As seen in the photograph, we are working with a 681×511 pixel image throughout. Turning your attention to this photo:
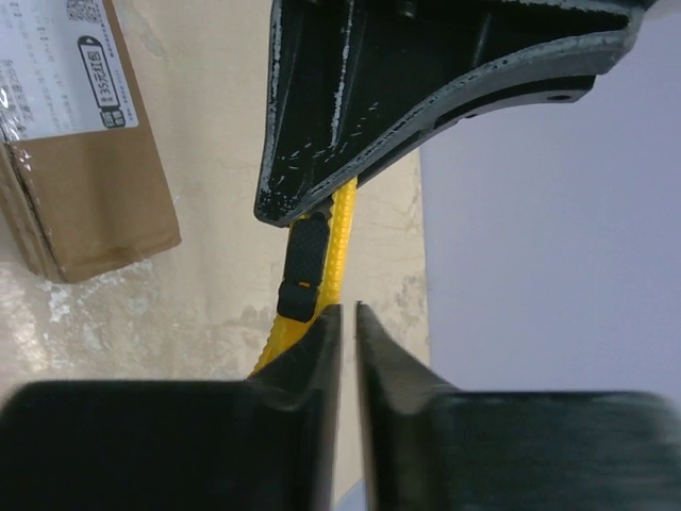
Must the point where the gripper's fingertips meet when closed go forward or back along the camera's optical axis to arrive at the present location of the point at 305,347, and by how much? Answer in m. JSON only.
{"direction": "back", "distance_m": 0.045}

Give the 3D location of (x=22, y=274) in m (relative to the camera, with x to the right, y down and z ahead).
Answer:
(-0.207, 0.008, 0.263)

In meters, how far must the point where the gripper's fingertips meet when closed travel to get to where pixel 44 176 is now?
0.167

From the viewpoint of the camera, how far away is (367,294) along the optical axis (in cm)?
54.6

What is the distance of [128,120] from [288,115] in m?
0.138

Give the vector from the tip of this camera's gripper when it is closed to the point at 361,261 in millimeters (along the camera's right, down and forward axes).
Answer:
(17, -19, 379)

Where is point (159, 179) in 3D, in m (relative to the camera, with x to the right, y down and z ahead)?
(-0.111, -0.048, 0.244)

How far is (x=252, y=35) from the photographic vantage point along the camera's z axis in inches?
14.63

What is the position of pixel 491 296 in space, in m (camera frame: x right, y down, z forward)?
(0.203, 0.049, 0.598)

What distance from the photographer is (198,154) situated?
345mm

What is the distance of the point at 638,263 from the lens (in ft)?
1.528

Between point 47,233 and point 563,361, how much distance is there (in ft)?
1.891

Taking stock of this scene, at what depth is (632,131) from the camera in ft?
1.433

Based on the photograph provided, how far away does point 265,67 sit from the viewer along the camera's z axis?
385 millimetres

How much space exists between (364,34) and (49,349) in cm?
28.6

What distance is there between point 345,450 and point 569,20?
0.544 meters

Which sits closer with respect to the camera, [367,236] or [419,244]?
[367,236]

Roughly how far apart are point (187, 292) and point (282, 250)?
0.108m

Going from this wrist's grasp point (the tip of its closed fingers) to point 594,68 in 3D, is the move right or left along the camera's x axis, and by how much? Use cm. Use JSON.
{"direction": "right", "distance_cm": 7.0}

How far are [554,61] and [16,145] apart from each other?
0.744ft

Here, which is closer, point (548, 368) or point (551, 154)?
point (551, 154)

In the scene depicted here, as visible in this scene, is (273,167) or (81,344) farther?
(81,344)

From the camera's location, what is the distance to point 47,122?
0.199 metres

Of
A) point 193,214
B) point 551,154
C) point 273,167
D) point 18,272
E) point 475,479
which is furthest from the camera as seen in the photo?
point 551,154

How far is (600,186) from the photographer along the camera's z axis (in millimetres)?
470

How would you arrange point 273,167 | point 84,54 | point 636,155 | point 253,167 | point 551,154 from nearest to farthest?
point 273,167
point 84,54
point 253,167
point 636,155
point 551,154

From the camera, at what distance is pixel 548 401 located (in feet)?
0.109
